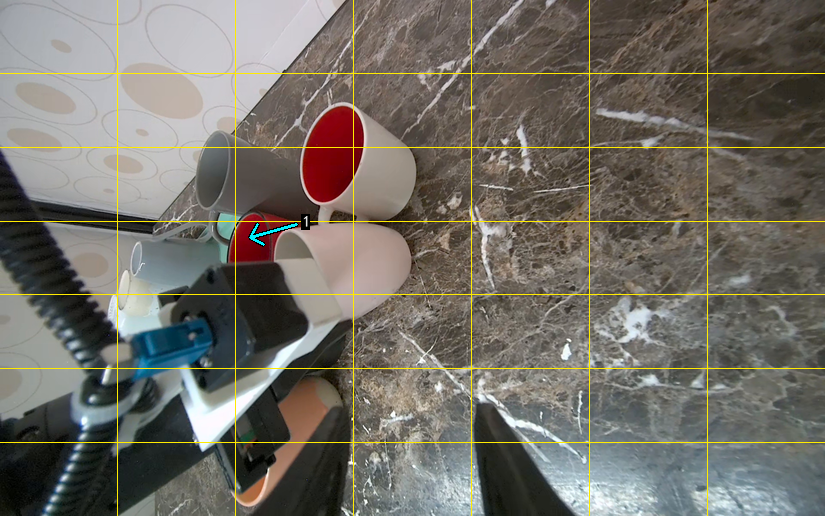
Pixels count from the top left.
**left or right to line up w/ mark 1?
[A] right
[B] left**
B

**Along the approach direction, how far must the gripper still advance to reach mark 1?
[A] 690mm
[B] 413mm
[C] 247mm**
C

